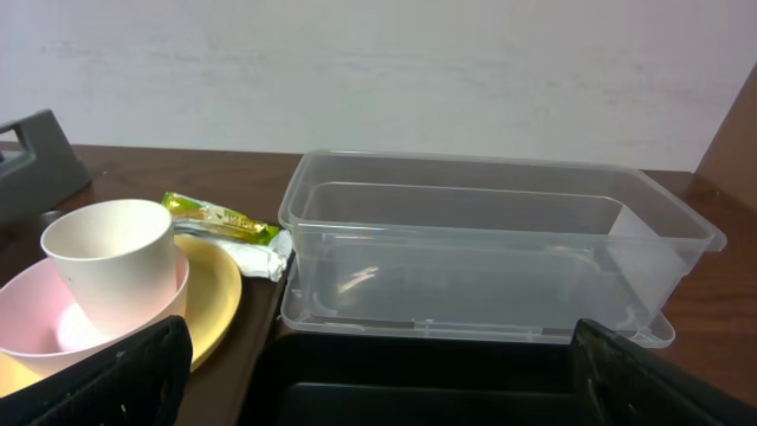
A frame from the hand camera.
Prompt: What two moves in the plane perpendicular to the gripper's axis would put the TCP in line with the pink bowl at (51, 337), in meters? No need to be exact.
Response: In the gripper frame, pointing the fingers straight at the pink bowl at (51, 337) calls for a shift of 0.23 meters to the left and 0.13 meters down.

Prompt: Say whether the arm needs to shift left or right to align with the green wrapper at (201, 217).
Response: Should be left.

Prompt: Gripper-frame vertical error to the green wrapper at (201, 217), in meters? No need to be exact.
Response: Move 0.10 meters down.

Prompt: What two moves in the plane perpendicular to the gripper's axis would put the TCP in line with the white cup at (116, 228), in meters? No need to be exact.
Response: Move 0.19 meters to the left and 0.06 meters down.

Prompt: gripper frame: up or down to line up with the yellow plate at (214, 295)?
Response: The gripper should go down.

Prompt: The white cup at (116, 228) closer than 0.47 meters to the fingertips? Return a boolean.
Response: true

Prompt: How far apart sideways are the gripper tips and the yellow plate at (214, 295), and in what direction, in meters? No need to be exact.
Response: Estimate: 0.13 meters to the left.

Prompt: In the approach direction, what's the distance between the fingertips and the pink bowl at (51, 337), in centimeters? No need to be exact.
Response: That'd be 14 centimeters.

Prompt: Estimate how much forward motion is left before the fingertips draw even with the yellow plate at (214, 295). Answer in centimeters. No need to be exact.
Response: Looks like 18 centimeters.

